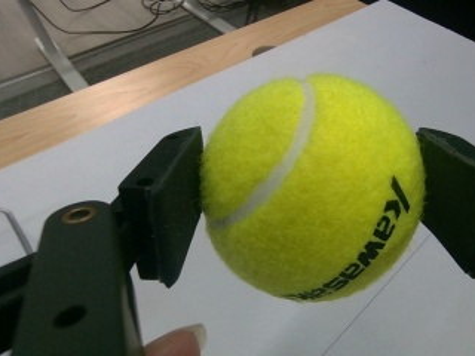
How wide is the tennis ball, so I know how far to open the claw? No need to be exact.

About 7 centimetres

